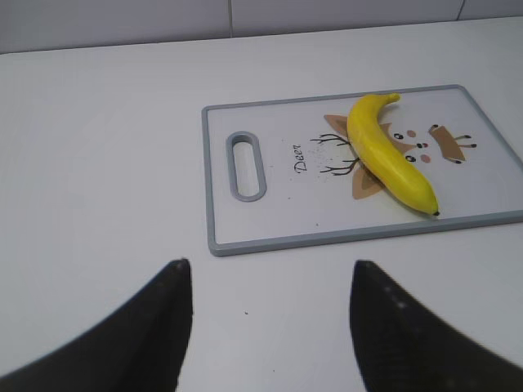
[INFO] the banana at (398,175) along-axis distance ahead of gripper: 29.0 centimeters
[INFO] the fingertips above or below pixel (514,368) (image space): above
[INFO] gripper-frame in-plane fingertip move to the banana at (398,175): 13.4 centimeters to the right and 6.4 centimeters down
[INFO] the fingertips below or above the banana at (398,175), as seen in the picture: below
